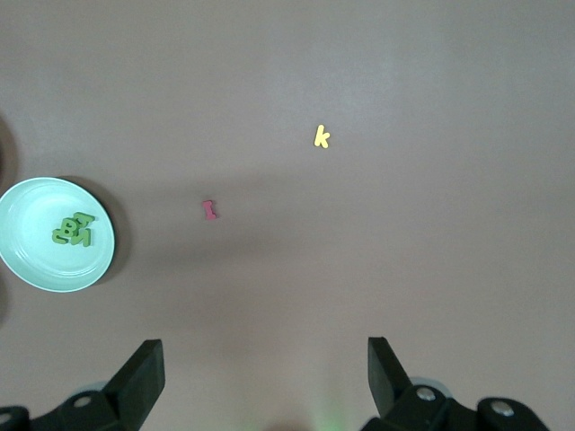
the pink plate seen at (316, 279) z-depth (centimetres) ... no pink plate in view
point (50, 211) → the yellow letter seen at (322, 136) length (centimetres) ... 47
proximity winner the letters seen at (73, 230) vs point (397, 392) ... point (397, 392)
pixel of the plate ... (27, 270)
